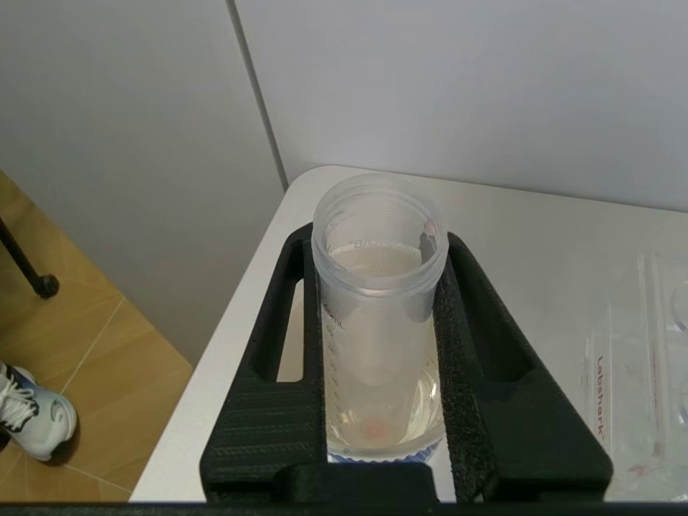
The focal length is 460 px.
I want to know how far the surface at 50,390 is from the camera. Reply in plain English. The surface at 50,390 appears at a camera distance of 107.4 centimeters.
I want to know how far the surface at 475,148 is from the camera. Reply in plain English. The surface at 475,148 appears at a camera distance of 31.0 centimeters.
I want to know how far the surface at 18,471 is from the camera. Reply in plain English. The surface at 18,471 appears at a camera distance of 99.1 centimeters.
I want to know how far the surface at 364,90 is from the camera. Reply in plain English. The surface at 364,90 appears at a camera distance of 30.1 centimeters.
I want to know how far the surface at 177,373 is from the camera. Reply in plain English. The surface at 177,373 appears at a camera distance of 106.1 centimeters.
